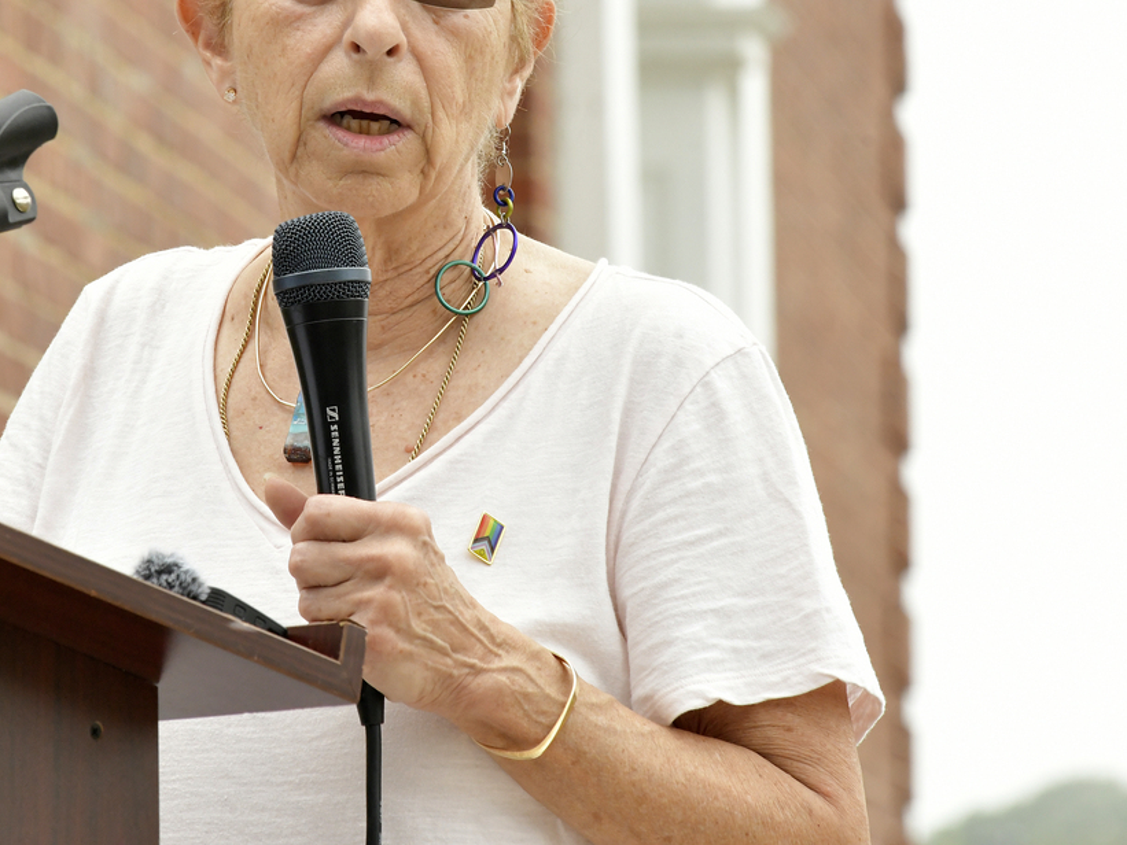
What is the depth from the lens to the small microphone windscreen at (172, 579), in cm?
434.0
